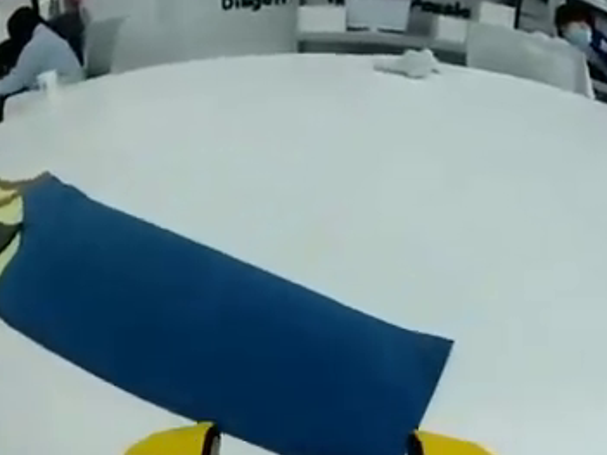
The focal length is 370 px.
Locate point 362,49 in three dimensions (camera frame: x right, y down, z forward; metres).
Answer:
(0.392, -1.207, 2.240)

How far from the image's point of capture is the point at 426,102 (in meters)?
0.54

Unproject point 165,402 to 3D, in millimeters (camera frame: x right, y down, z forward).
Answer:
(-68, 84, 156)

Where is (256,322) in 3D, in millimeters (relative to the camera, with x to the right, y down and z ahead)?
(-26, 53, 197)

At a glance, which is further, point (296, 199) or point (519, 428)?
point (296, 199)

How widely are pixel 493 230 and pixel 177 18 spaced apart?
9.030 feet

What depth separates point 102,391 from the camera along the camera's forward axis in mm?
158

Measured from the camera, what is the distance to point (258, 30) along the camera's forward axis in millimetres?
2328

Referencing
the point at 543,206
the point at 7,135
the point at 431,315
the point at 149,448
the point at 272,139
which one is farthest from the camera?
the point at 7,135

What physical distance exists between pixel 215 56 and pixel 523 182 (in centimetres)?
259.0

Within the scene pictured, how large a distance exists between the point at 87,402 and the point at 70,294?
0.299 ft

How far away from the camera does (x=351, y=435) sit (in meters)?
0.14

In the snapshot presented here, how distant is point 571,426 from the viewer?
0.427 ft

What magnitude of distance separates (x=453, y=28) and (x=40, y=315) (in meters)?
2.26

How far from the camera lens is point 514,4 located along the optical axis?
1.97 m

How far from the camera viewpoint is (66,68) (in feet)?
5.46

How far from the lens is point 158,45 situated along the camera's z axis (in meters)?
2.20

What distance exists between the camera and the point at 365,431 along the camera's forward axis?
142 millimetres

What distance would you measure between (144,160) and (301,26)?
175.3 cm

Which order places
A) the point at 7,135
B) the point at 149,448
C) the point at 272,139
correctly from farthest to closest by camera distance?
the point at 7,135 > the point at 272,139 > the point at 149,448

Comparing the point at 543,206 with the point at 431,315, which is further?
the point at 543,206

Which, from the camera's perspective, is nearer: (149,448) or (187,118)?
(149,448)

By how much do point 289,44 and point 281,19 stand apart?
194mm
